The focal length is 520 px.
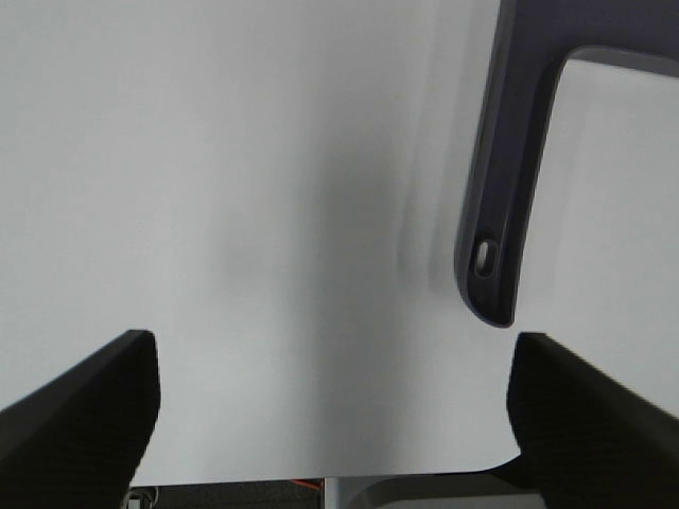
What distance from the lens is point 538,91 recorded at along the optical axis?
10.51 inches

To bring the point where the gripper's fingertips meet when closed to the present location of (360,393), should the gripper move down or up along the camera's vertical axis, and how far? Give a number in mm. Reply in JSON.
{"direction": "down", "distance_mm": 56}

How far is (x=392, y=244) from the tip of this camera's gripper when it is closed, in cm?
15.9

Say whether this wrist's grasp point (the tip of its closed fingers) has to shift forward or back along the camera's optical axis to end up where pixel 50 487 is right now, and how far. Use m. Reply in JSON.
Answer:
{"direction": "back", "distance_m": 0.046}

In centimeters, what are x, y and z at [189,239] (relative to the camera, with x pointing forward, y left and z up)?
(26.8, 7.6, -0.4)

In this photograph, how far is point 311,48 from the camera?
26.5 centimetres

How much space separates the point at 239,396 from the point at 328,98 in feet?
0.532

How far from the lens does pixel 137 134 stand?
25.8 cm

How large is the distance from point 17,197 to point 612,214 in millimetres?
306

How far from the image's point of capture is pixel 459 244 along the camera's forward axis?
27.4 cm

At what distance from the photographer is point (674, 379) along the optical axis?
12.01 inches

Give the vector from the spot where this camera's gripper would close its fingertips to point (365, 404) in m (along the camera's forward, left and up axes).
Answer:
(0.163, -0.015, -0.062)

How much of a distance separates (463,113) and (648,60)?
100 millimetres

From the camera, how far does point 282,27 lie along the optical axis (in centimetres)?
26.2

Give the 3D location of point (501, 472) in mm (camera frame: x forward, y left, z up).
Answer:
(298, -92, -136)

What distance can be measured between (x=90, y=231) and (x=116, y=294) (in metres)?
0.034

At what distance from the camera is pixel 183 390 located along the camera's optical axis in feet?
0.897

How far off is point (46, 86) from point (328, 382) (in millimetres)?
201

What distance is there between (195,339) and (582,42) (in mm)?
250

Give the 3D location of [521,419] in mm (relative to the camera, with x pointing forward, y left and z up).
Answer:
(113, -39, -40)

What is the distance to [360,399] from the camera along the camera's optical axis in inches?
11.14

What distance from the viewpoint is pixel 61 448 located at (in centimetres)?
7.8
